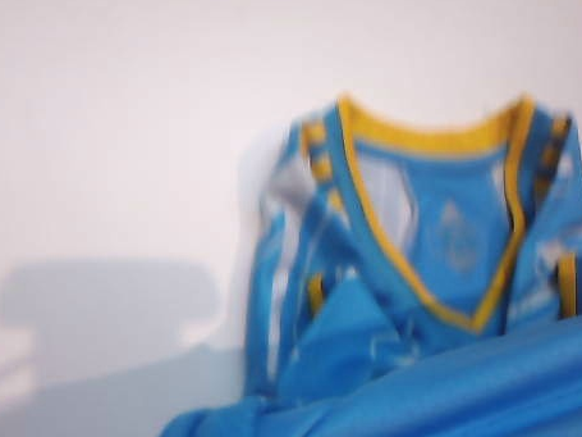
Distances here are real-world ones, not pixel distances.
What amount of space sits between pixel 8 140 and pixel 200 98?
0.298 feet

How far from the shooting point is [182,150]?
0.279 meters

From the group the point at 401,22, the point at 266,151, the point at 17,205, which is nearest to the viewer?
the point at 17,205

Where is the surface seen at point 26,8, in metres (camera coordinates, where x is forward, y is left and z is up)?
(0.268, 0.119, 0.094)

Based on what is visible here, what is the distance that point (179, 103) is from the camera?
0.286 m

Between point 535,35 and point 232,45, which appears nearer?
point 232,45

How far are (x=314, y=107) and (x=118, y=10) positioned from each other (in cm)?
10.9

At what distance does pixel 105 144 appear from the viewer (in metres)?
0.263

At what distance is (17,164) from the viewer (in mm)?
244

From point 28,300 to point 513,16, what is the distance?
1.199 ft

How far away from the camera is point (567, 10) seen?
1.474 feet

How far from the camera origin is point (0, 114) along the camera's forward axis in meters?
0.248

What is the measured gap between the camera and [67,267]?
0.239 m

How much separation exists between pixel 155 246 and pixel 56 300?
4.7cm

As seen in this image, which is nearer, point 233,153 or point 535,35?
point 233,153

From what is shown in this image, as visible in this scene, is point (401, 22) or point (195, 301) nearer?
point (195, 301)

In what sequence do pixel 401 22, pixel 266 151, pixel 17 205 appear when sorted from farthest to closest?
pixel 401 22 → pixel 266 151 → pixel 17 205

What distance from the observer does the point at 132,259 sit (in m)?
0.252

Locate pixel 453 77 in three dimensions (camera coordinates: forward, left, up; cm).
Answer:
(37.4, -10.2, 8.8)

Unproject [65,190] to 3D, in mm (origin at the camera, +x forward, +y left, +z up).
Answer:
(249, 96, 12)

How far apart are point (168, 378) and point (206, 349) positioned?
21 millimetres

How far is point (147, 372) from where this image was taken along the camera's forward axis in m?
0.239

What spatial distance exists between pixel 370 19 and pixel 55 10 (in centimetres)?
17.8
